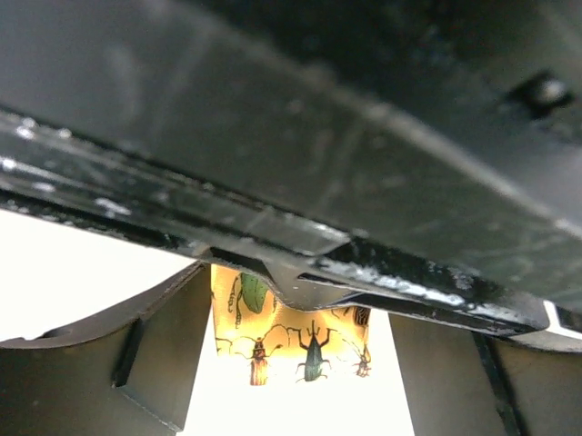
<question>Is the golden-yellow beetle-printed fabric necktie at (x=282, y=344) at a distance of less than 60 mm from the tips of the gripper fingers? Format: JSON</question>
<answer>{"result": true}</answer>
